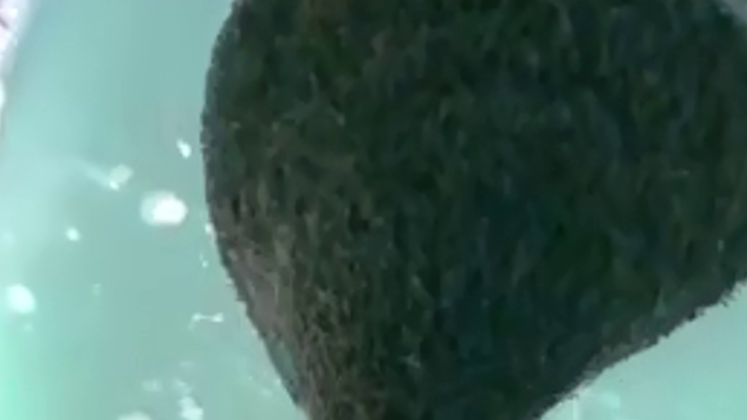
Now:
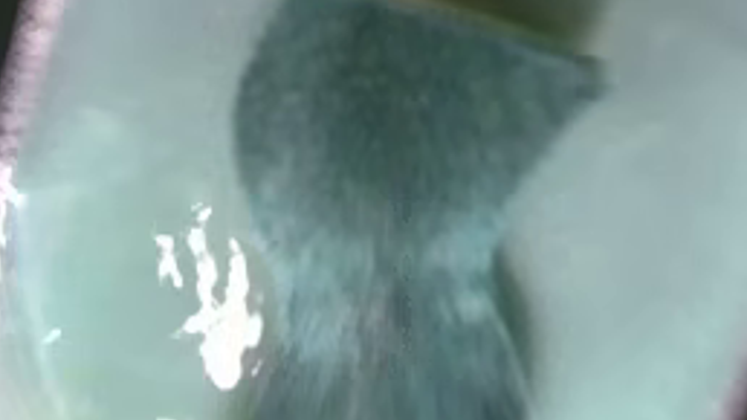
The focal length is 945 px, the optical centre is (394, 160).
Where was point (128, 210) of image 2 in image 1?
[102, 239]
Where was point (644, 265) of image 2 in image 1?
[684, 382]
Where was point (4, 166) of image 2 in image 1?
out of view
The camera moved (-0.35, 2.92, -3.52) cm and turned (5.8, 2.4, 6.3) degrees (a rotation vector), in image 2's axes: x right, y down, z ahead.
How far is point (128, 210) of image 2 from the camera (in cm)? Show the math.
In image 1: (102, 239)
Lens distortion: small
Corrected for the turn = (102, 239) rotated by (-5.8, -2.4, -6.3) degrees = (69, 373)
Shift in y = 373 - 210 = 163 px
Pixels from centre = 373 - 160 = 213 px
Depth = (focal length * move down - pixels from centre * move ahead) / shift = (945 * 2.92 - 213 * (-3.52)) / 163 = (2759.4 - (-749.76)) / 163 = 3509.16 / 163 = 21.5 cm
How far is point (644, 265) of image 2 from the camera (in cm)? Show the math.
In image 1: (684, 382)
Lens distortion: small
Corrected for the turn = (684, 382) rotated by (-5.8, -2.4, -6.3) degrees = (677, 450)
Shift in y = 450 - 265 = 185 px
Pixels from centre = 450 - 160 = 290 px
Depth = (focal length * move down - pixels from centre * move ahead) / shift = (945 * 2.92 - 290 * (-3.52)) / 185 = (2759.4 - (-1020.8)) / 185 = 3780.2 / 185 = 20.4 cm
